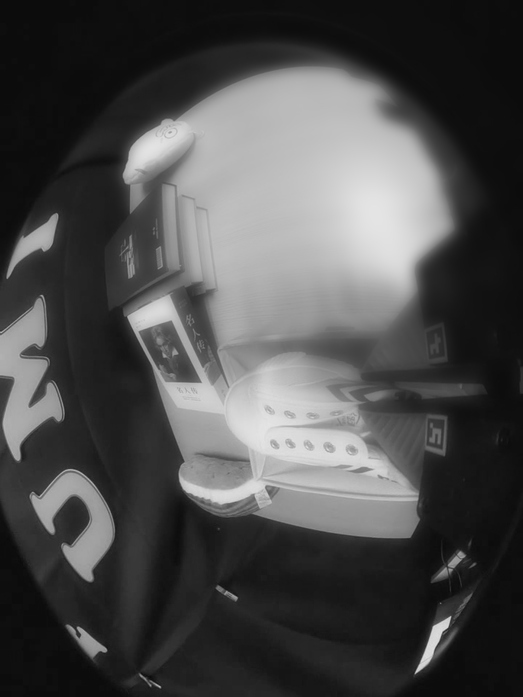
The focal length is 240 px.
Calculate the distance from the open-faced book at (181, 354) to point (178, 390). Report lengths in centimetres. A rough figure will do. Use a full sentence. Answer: A string stretched from the open-faced book at (181, 354) to point (178, 390) would measure 13 centimetres.
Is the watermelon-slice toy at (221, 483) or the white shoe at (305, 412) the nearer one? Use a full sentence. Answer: When the watermelon-slice toy at (221, 483) and the white shoe at (305, 412) are compared by distance to the camera, the closer is the white shoe.
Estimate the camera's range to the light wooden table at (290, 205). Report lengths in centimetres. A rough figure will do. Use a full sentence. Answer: The camera sees the light wooden table at (290, 205) at a depth of 33 centimetres.
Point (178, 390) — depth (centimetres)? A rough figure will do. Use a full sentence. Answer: Looking through the camera, point (178, 390) is about 50 centimetres away.
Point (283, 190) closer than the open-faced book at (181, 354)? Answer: yes
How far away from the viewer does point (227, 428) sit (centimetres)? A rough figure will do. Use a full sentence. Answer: The image puts point (227, 428) at a depth of 54 centimetres.
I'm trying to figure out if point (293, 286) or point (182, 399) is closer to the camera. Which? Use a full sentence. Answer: Measured from the camera, the closer of point (293, 286) and point (182, 399) is point (293, 286).
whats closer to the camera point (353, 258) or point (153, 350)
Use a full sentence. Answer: Comparing point (353, 258) and point (153, 350), the smaller distance from the camera belongs to point (353, 258).
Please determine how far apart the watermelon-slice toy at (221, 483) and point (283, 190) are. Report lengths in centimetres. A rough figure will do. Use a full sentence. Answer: A straight line from the watermelon-slice toy at (221, 483) to point (283, 190) would be 58 centimetres long.
